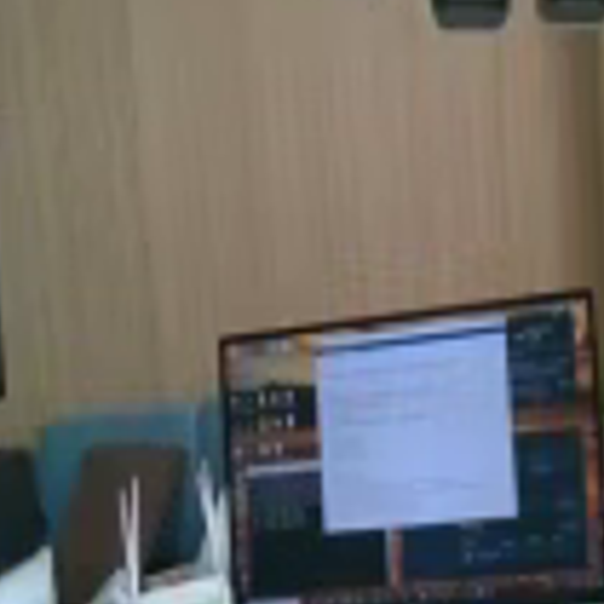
### Does point (43, 451) lie farther from the camera than point (244, 474)?
[1] No
[2] Yes
[2] Yes

### Point (48, 66) is how far from the camera?
[1] 6.1 feet
[2] 9.3 feet
[2] 9.3 feet

### How far into the scene is point (457, 221), counting from the camera?
[1] 12.3 feet
[2] 8.5 feet
[3] 5.8 feet
[2] 8.5 feet

